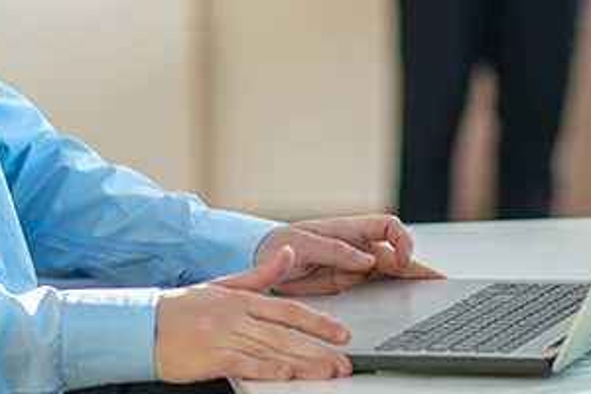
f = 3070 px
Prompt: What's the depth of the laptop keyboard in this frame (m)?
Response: The laptop keyboard sits 2.20 meters from the camera.

